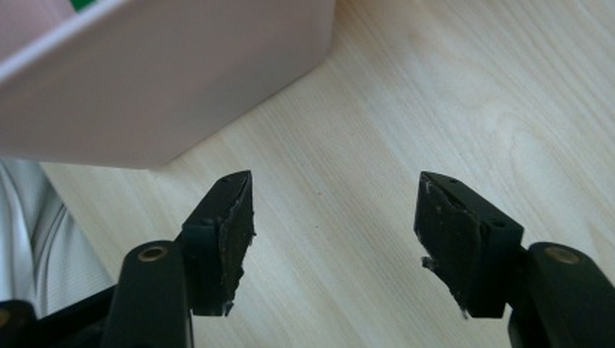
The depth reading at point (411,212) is 0.190 metres.
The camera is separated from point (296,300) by 0.191 metres.
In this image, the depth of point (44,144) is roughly 0.103 metres.
